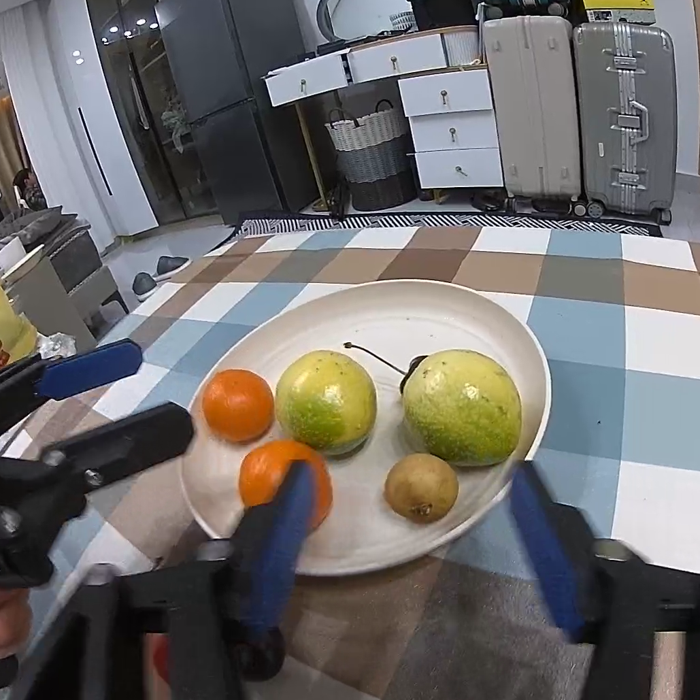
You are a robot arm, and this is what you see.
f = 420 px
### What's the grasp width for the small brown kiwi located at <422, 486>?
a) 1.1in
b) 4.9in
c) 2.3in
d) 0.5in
a

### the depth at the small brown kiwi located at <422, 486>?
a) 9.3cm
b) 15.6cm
b

